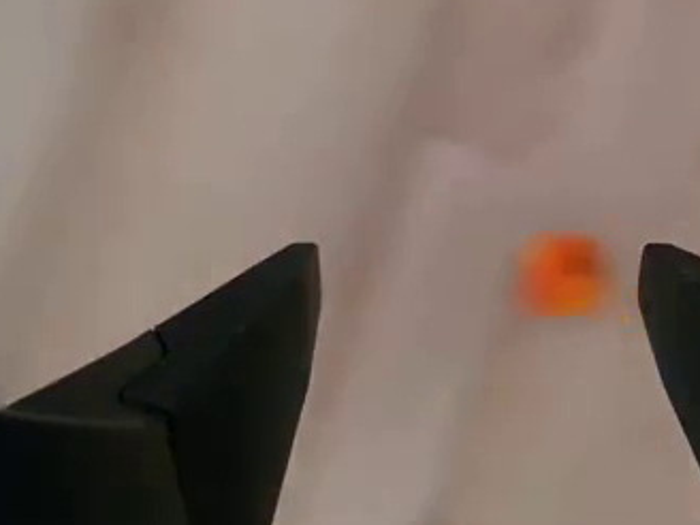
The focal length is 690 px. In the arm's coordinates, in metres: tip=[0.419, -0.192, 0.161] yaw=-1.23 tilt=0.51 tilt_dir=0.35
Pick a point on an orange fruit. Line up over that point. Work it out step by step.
Orange fruit: pixel (564, 276)
Spot straight below the gripper: (452, 277)
Error right in the picture: about 0.044 m
Error up in the picture: about 0.000 m
Picture right, in the arm's axes = (cos(yaw), sin(yaw)) = (cos(-1.23), sin(-1.23)) = (0.334, -0.942)
Picture up, in the arm's axes = (-sin(yaw), cos(yaw)) = (0.942, 0.334)
Move = error right * picture right + error up * picture up = 0.044 * (0.334, -0.942) + 0.000 * (0.942, 0.334) = (0.015, -0.041) m
Goal = tip + move = (0.419, -0.192) + (0.015, -0.041) = (0.434, -0.233) m
Distance to move = sqrt(0.015^2 + (-0.041)^2) = 0.044 m
Lined up before moving (within 0.02 m)? 0.044 >= 0.02, so no
